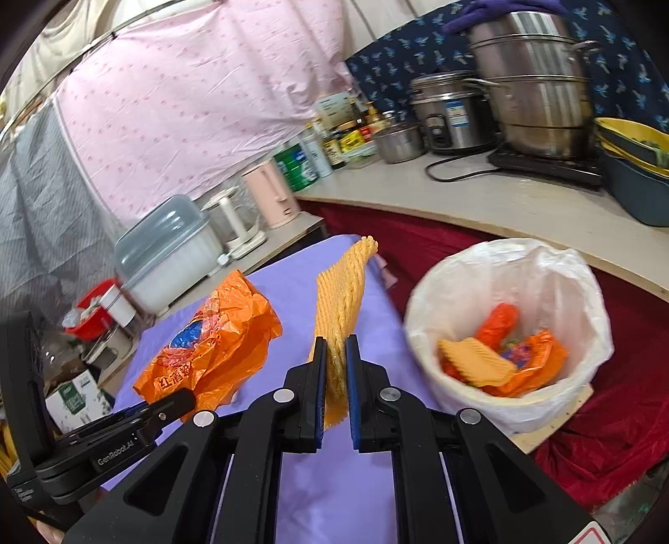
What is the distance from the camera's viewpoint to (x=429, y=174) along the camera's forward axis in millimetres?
594

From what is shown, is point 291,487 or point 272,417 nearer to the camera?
point 272,417

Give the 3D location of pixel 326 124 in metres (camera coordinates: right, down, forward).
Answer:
(-0.047, -0.735, 1.062)

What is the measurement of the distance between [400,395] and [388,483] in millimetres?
186

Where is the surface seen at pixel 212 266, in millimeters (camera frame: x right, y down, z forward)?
(-429, -52, 829)

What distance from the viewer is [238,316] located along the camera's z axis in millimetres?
194

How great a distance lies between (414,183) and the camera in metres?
0.592

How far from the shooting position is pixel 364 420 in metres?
0.070

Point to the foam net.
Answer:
(339, 285)

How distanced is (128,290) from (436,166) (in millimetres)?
1037

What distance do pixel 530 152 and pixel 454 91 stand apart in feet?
1.005

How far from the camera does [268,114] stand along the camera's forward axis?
91.8cm

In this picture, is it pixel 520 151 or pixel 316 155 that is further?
pixel 316 155

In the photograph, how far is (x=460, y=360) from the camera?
0.303 metres

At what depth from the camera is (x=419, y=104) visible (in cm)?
61.5

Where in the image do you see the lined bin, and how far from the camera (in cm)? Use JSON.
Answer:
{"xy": [510, 272], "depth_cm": 32.6}

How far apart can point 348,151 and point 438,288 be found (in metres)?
0.900

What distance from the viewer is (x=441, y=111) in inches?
22.43

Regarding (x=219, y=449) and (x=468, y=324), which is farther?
(x=468, y=324)
